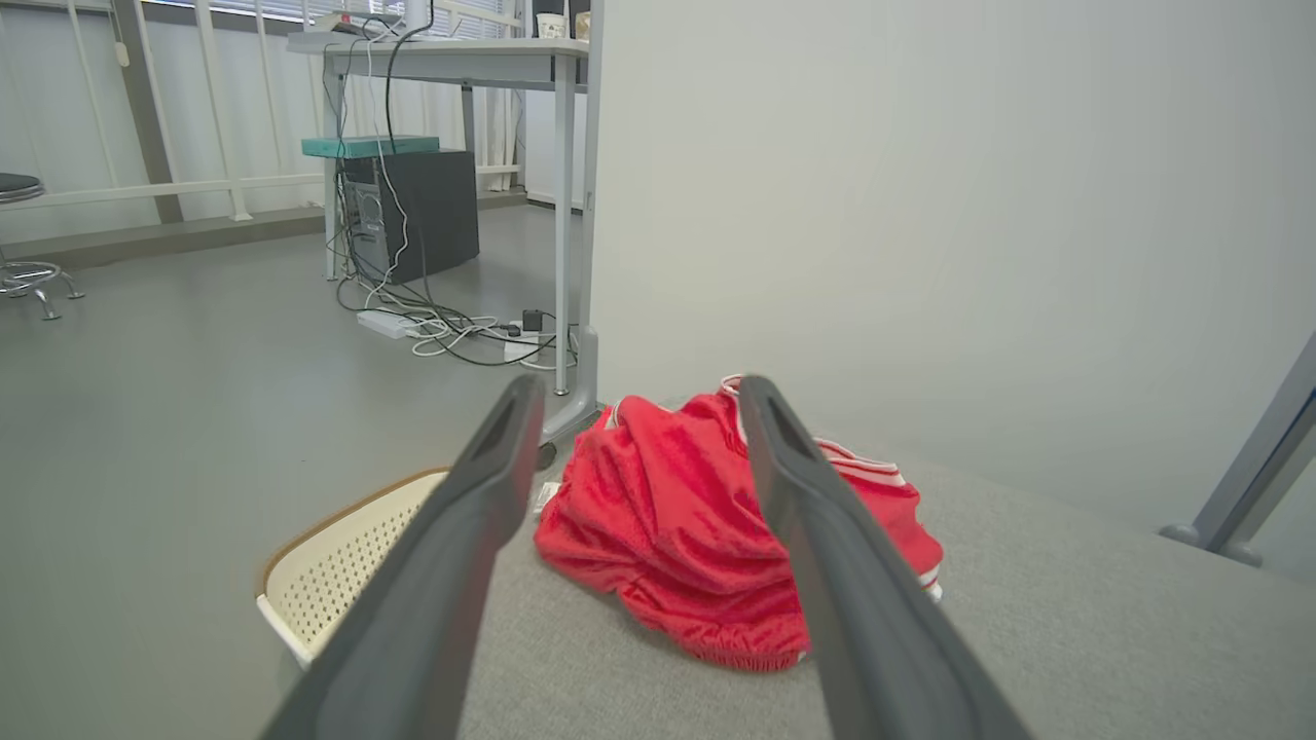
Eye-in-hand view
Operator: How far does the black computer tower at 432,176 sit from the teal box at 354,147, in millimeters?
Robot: 303
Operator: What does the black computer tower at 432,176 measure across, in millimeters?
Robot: 469
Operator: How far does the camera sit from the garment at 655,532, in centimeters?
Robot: 28.0
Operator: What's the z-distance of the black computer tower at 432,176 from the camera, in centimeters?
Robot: 182.8
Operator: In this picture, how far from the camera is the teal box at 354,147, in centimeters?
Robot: 155.5
